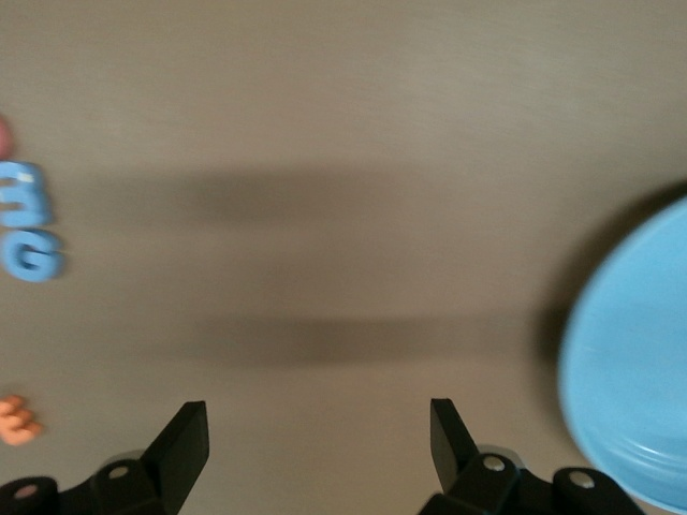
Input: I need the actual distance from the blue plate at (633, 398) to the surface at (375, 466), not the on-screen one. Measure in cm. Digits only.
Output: 16.3
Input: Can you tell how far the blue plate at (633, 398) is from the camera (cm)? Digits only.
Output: 24.1
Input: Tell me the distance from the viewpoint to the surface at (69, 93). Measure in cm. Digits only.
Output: 22.3
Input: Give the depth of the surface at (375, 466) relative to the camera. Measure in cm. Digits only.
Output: 27.3
